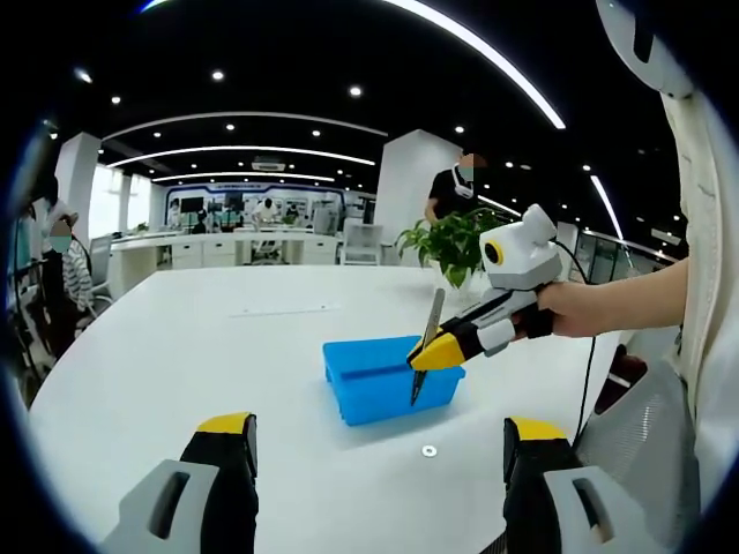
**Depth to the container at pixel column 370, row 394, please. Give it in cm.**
I'd estimate 24.7 cm.

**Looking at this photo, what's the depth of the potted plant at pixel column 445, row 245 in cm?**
74.8 cm from the camera.

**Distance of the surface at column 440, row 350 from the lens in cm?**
That's 20.8 cm.

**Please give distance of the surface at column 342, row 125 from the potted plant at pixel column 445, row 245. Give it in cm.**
Looks like 351.6 cm.

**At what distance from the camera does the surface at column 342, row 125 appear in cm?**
The camera is 301.1 cm from the surface at column 342, row 125.

